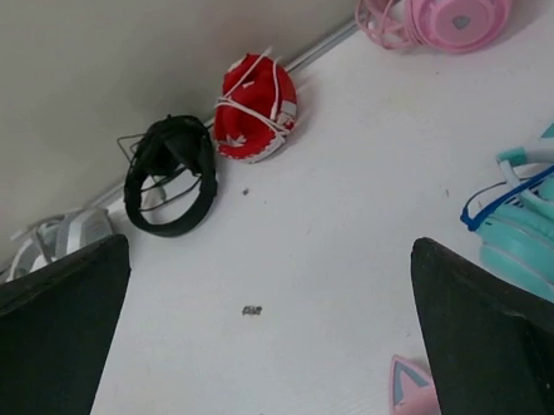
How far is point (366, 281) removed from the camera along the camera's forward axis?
521 millimetres

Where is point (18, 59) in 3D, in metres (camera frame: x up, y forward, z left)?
(0.201, 0.661, 0.351)

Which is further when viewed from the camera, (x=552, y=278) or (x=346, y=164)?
(x=346, y=164)

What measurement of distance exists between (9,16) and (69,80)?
0.12m

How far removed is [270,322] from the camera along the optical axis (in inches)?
22.51

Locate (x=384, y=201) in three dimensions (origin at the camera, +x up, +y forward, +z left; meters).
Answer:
(0.007, 0.546, -0.119)

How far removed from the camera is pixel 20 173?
2.752ft

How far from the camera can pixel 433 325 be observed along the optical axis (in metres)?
0.13

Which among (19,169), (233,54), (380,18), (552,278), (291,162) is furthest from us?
(19,169)

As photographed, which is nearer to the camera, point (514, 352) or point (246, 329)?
point (514, 352)

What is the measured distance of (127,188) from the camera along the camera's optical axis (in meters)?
0.76

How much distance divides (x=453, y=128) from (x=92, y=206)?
2.196 ft

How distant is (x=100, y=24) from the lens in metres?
0.64

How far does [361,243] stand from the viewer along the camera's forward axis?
0.54 m

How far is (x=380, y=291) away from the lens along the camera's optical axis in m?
0.51

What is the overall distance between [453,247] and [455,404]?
39.1 centimetres

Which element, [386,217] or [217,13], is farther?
[217,13]

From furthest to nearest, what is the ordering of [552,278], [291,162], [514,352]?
[291,162]
[552,278]
[514,352]

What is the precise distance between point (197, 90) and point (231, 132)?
0.14 m

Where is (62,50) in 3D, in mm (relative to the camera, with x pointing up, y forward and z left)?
(213, 663, 293)

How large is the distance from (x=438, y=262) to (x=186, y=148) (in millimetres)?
609

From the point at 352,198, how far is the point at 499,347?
19.15 inches

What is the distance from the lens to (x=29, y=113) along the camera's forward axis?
29.13 inches
